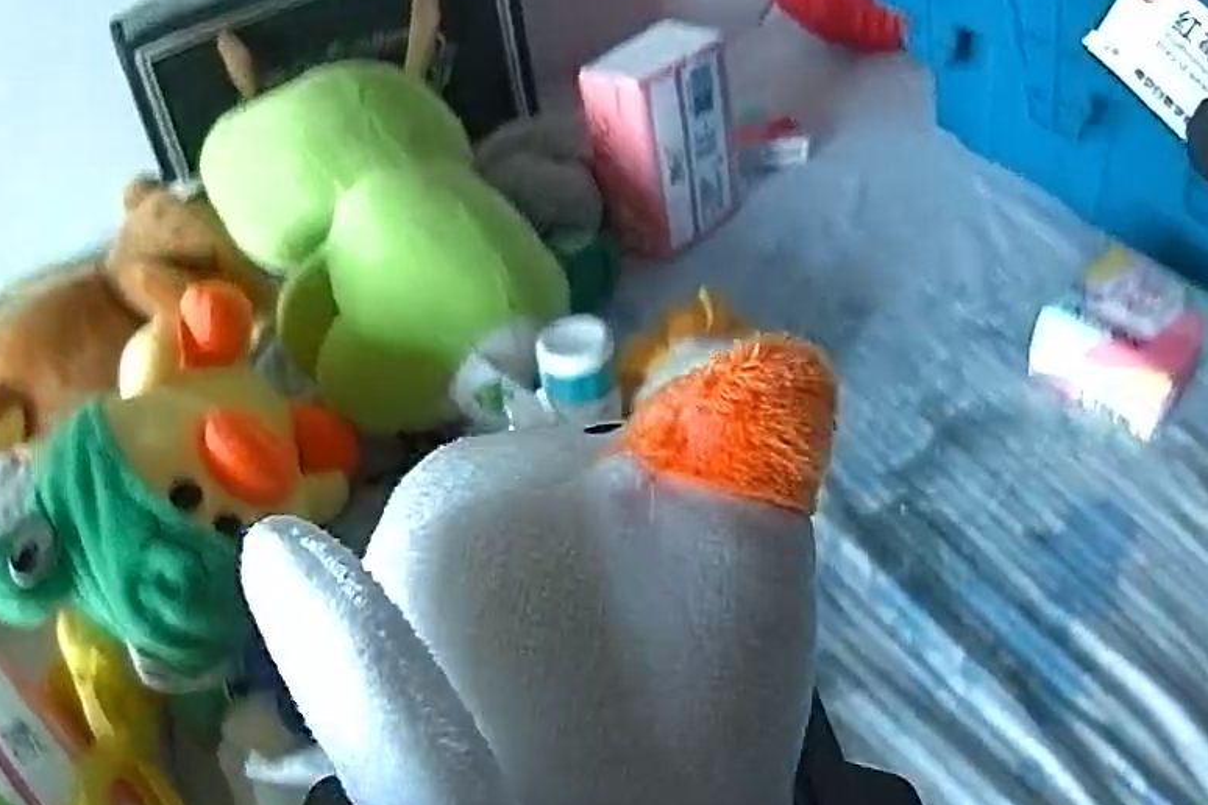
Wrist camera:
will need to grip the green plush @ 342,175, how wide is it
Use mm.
118 mm.
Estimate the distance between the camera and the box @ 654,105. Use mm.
500 mm.
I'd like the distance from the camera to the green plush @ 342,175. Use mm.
432 mm.
